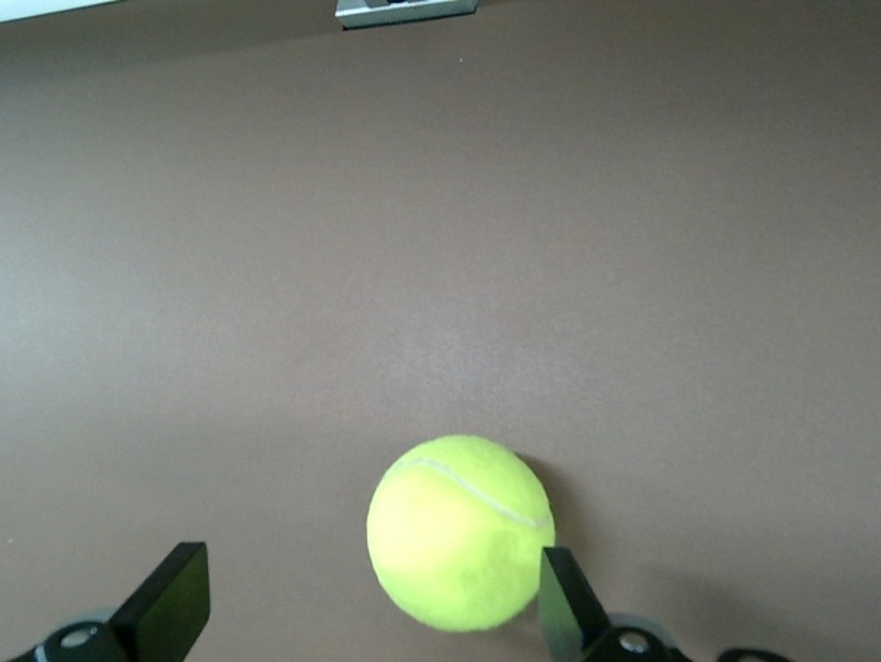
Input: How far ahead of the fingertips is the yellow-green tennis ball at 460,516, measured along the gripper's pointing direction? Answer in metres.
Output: 0.020 metres
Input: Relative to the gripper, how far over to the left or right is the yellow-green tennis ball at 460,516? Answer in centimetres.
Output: right by 2.5 centimetres
